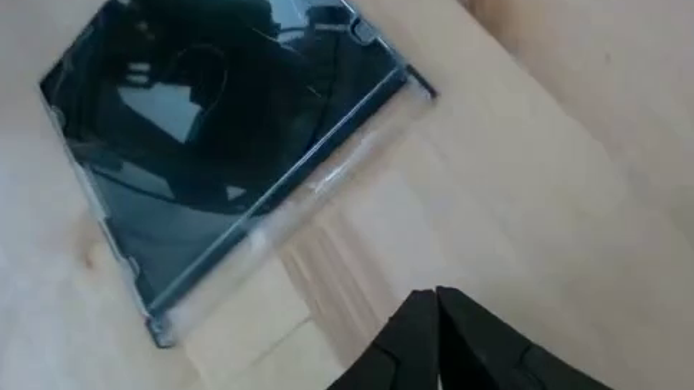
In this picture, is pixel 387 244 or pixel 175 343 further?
pixel 175 343

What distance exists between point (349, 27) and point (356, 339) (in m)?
0.101

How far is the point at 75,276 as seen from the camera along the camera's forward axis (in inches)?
7.90

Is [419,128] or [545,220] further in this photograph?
[419,128]

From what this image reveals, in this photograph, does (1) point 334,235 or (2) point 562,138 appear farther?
(1) point 334,235

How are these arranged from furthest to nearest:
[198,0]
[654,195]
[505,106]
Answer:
[198,0]
[505,106]
[654,195]

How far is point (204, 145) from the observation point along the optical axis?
17.9cm

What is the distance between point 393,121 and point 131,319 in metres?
0.124

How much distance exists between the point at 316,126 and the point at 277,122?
0.053ft

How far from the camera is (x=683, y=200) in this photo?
0.102m

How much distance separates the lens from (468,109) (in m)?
0.133

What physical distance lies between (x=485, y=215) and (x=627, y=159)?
1.49 inches

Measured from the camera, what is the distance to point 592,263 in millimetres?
109

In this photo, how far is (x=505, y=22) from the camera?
0.436ft

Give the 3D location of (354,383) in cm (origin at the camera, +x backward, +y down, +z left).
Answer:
(-6.2, 2.6, -0.1)

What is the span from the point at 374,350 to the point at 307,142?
96 mm

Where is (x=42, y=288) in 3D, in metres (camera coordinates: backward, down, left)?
(-0.209, 0.041, 0.131)

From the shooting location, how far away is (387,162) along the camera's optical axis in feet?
0.466

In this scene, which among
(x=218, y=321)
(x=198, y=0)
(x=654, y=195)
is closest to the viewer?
(x=654, y=195)

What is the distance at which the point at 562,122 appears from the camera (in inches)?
4.70

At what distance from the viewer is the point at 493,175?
0.412 feet

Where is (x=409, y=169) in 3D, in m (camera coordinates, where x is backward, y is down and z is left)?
(-0.138, -0.007, -0.019)

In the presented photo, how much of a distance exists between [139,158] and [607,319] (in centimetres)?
17.6
